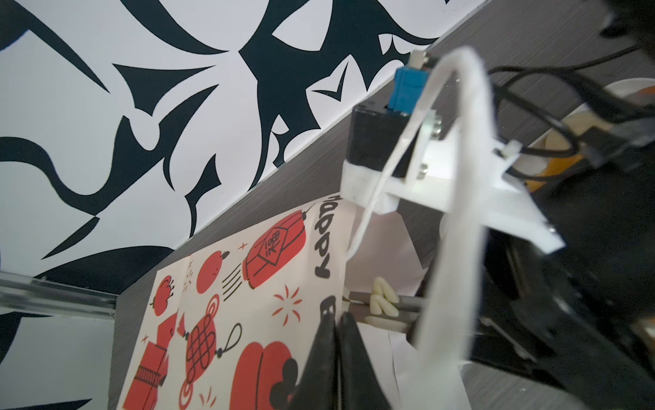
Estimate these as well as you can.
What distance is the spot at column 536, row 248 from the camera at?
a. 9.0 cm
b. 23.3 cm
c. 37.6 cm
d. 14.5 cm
a.
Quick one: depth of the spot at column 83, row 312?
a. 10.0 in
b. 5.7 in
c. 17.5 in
c.
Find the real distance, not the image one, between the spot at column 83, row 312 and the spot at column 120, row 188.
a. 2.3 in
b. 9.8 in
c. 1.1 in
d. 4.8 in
b.
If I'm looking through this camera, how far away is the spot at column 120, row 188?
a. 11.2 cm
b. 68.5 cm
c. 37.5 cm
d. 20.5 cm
c.
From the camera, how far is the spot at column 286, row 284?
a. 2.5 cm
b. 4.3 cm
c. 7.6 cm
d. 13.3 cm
d.
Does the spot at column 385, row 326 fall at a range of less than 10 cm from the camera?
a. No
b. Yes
a.
